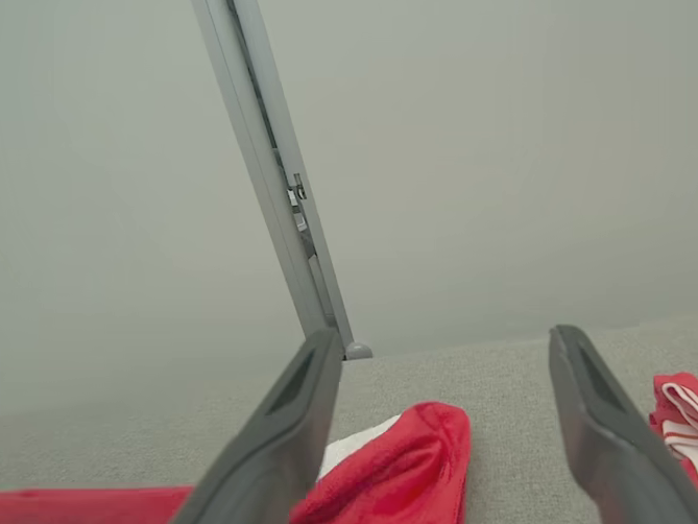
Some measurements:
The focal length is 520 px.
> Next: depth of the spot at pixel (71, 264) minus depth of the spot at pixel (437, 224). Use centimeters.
14.3
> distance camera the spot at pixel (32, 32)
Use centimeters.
69.6
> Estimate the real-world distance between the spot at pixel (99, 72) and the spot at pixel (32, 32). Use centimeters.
8.9
